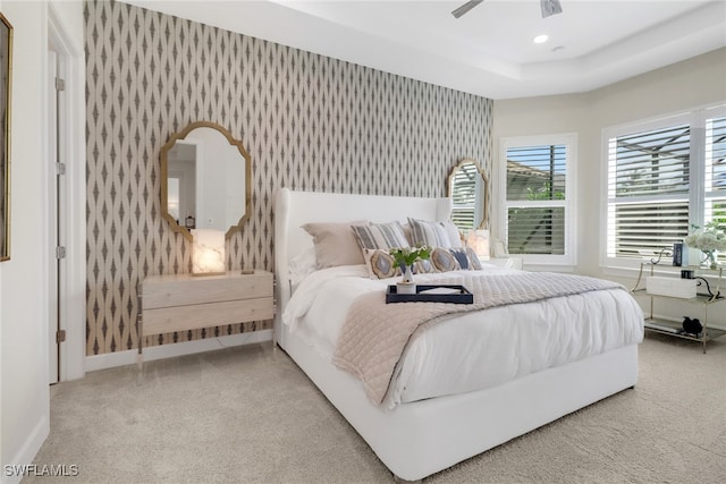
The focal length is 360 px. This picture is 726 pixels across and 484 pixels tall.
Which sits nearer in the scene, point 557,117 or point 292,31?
point 292,31

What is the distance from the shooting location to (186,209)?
9.52 ft

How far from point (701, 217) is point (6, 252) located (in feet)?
16.8

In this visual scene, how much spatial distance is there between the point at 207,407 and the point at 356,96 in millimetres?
3047

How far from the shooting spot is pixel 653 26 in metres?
3.28

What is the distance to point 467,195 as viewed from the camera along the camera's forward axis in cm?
448

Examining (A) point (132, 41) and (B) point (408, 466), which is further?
(A) point (132, 41)

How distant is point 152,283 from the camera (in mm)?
2400

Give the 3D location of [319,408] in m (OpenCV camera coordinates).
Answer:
(-0.25, 0.96, 2.05)

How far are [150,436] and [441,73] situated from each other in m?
3.94

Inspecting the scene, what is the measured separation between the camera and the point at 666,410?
79.8 inches

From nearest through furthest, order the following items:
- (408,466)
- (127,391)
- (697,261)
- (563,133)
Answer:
(408,466)
(127,391)
(697,261)
(563,133)

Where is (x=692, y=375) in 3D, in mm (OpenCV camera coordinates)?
(2326, 945, 2518)

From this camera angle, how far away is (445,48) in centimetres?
346

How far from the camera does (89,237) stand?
2.59m

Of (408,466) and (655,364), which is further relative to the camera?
(655,364)

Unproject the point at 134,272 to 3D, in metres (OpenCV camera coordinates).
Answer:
(-1.76, 0.24, 2.74)

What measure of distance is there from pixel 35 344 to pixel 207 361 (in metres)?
1.26

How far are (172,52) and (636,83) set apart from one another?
464 cm

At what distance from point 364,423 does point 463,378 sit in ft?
1.72

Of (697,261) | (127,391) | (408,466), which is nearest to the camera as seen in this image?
(408,466)

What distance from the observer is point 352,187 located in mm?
3689

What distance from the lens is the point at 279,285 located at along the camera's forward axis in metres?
3.04
